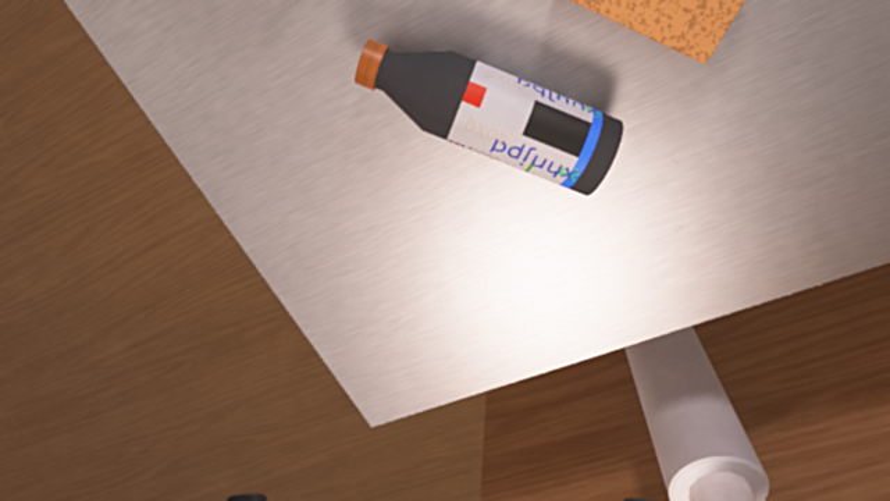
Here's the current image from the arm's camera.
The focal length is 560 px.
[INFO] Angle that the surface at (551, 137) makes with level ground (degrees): 14
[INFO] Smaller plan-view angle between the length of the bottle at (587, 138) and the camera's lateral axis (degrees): 21
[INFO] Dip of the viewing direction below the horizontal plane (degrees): 62
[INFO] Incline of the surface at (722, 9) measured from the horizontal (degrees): 0
